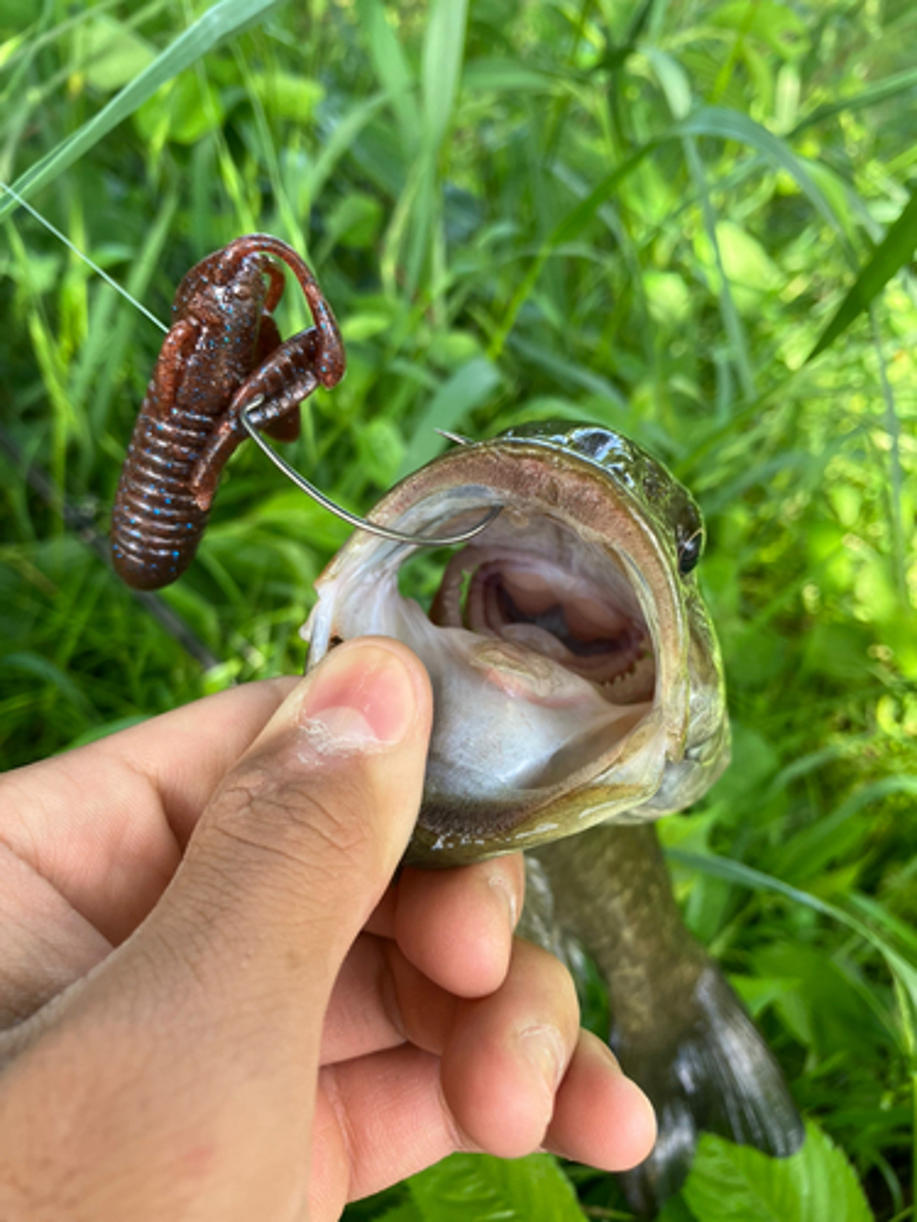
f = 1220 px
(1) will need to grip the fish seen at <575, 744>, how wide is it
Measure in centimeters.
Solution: 6.8 cm
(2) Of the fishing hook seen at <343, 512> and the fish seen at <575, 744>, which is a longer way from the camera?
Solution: the fish
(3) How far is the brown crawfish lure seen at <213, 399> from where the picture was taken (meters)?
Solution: 0.223 m
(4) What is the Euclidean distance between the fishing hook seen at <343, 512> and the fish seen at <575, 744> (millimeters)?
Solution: 72 mm
